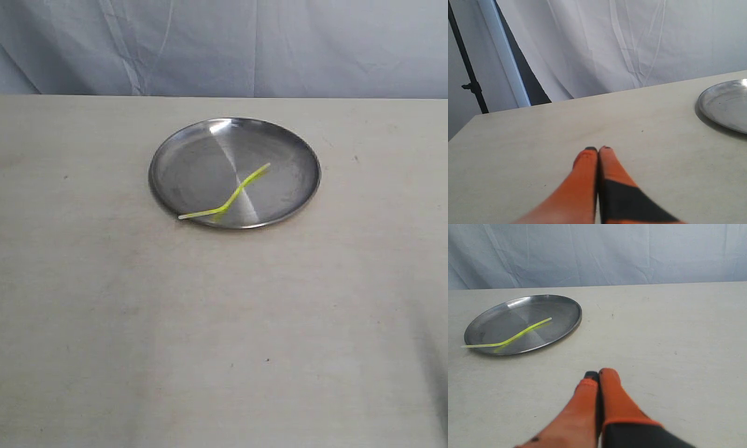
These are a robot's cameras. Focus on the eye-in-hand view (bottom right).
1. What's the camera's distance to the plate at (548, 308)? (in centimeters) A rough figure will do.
around 61 cm
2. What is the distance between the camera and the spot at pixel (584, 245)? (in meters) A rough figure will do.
around 0.78 m
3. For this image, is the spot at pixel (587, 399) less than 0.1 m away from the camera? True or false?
true
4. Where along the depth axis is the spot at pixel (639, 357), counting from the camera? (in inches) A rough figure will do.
around 16 in
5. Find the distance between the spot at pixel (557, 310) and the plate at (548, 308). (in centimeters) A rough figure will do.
around 3 cm
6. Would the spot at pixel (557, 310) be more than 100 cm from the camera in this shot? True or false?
false
